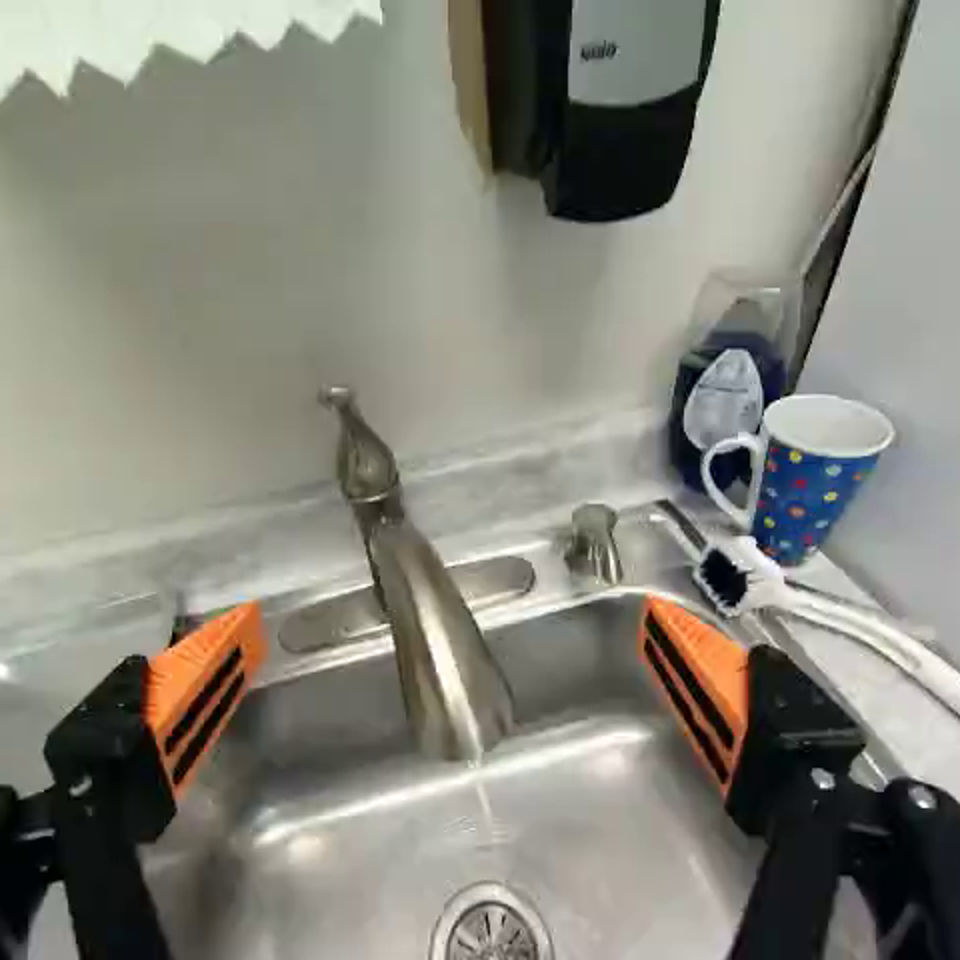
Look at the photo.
Suppose a radar at the camera lens pinged once. Would the echo off the dotted mug arrive before the echo off the tap?

no

If a gripper meant to grasp the leftmost of the drain or the dotted mug in the image slipped onto the other one, which did it end up grasping?

the dotted mug

If someone said the tap is farther from the camera than the drain, would they be wrong or right?

wrong

To reach the dotted mug from the image centre, should the gripper move away from or towards the image's left edge?

away from

